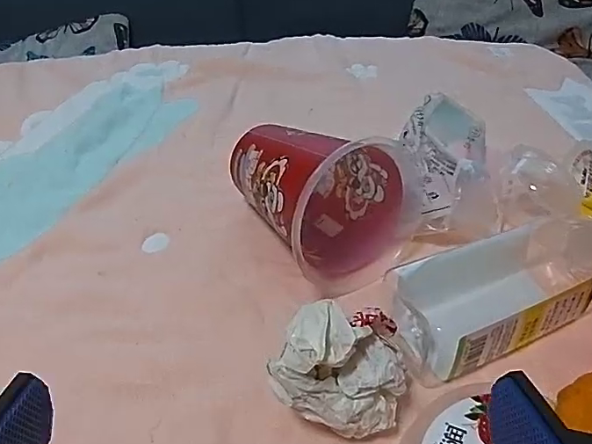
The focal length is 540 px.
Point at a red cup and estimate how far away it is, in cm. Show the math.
Position in the image: (346, 204)
Edges: (275, 232), (394, 140)
Span in pixels = sqrt((394 - 275)^2 + (232 - 140)^2) = 150 px
Actual span: about 8.3 cm
Distance from the camera = focal length * actual span / span in pixels = 540 * 8.3 / 150 = 29.9 cm
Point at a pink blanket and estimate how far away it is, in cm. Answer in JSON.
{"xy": [54, 220], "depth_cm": 39.2}
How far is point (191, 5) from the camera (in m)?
1.36
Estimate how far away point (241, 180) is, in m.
0.35
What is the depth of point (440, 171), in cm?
34.9
